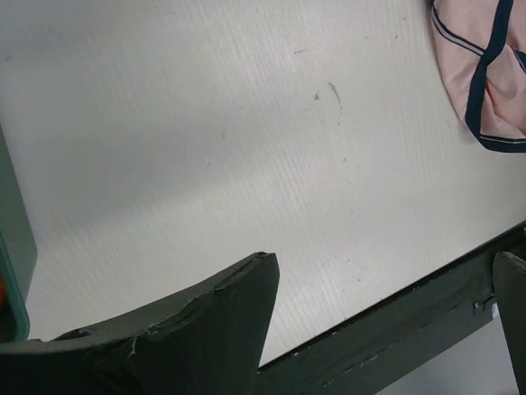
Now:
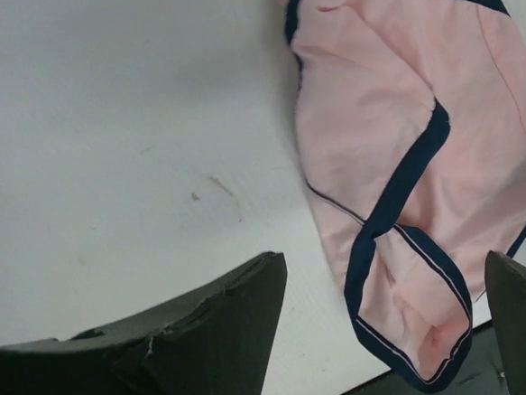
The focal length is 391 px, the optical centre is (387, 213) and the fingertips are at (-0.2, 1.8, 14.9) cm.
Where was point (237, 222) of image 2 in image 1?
[336, 124]
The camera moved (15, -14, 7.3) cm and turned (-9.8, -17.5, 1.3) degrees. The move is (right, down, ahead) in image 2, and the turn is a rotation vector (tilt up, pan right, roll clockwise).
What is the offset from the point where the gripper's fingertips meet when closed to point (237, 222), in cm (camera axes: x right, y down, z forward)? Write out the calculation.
In image 1: (336, 124)
Lens distortion: small
With the camera's turn undone = (336, 124) rotated by (9.8, 17.5, -1.3) degrees = (454, 49)
Parallax in x = 454 - 237 = 217 px
Pixels from centre = 454 - 387 = 67 px
Depth = (focal length * move right - pixels from centre * move ahead) / parallax = (391 * 15 - 67 * 7.3) / 217 = (5865 - 489.1) / 217 = 5375.9 / 217 = 24.8 cm
Right of the camera = (x - centre x) * depth / focal length = (237 - 387) * 24.8 / 391 = -9.5 cm
Down from the camera = (y - centre y) * depth / focal length = (222 - 213) * 24.8 / 391 = 0.6 cm
Offset = (right, down, depth) - fingertips = (-9.5, 0.6, 24.8) - (-0.2, 1.8, 14.9) = (-9.3, -1.2, 9.9) cm
Between the fingers? no
